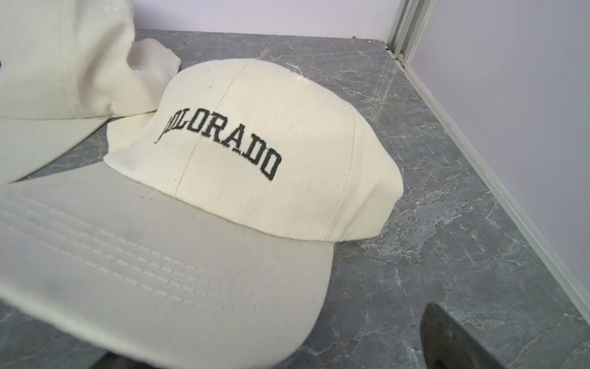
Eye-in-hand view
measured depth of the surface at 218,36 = 378mm
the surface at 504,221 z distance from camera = 238mm
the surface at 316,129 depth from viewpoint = 173mm
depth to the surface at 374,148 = 174mm
